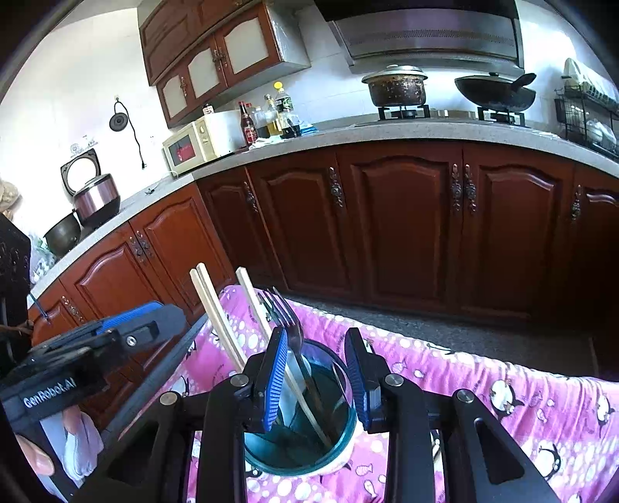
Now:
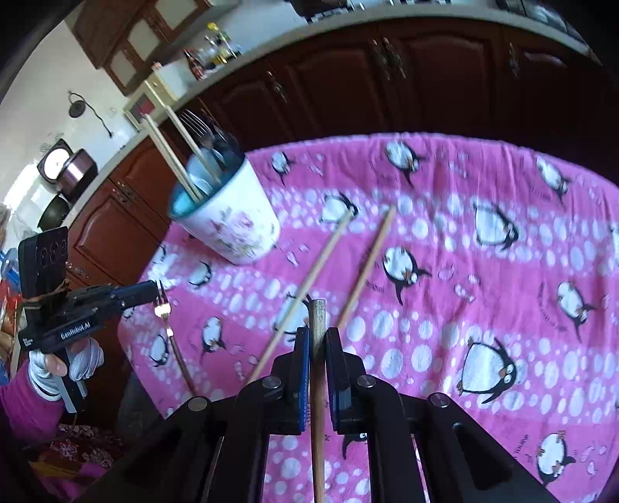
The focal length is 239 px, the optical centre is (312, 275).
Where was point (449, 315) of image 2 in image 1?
out of view
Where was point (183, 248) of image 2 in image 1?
hidden
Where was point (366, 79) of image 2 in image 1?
[434, 206]
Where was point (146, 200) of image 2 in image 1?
[163, 261]
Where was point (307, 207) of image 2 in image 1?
hidden
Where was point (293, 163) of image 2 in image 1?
hidden
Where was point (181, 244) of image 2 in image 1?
hidden
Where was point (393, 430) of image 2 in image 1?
on the gripper
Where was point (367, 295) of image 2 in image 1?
out of view
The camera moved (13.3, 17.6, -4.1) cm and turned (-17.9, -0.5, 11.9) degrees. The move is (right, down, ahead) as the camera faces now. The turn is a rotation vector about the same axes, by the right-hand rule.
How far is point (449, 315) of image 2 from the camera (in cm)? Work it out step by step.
In image 1: out of view, so can't triangulate
Estimated depth ≈ 17.8 cm
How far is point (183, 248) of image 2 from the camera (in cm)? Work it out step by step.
In image 1: hidden, so can't triangulate
Estimated depth ≈ 41.3 cm
